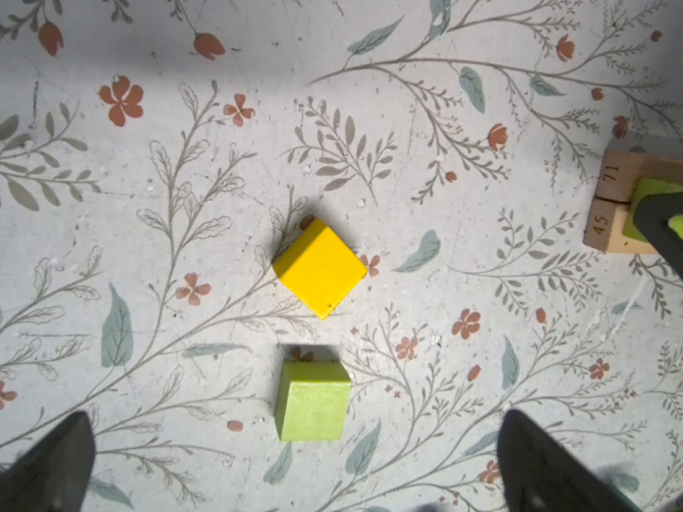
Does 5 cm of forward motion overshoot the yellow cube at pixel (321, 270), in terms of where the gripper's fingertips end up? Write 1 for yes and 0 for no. 0
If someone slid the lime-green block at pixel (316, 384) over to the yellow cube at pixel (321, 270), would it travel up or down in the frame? up
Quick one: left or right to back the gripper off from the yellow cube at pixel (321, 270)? left
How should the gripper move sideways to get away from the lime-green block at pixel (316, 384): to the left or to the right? left
